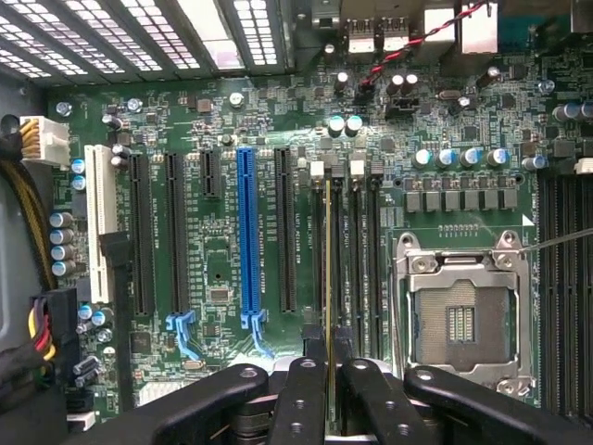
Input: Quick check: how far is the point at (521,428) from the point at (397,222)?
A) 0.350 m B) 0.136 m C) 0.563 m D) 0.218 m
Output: B
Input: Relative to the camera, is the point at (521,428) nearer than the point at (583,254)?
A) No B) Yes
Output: B
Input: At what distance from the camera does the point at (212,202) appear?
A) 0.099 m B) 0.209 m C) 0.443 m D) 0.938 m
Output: B
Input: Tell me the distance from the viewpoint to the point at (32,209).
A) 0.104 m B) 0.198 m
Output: B
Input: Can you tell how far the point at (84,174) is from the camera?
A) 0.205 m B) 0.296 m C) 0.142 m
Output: A
